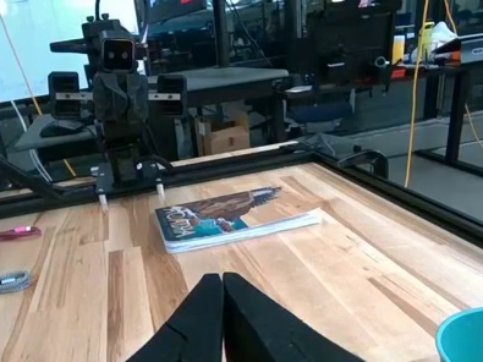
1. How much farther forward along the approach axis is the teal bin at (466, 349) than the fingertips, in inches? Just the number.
4.0
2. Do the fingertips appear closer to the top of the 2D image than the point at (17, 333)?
yes
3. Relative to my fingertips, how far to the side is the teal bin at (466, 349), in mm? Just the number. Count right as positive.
158
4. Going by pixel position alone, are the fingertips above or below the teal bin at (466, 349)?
above
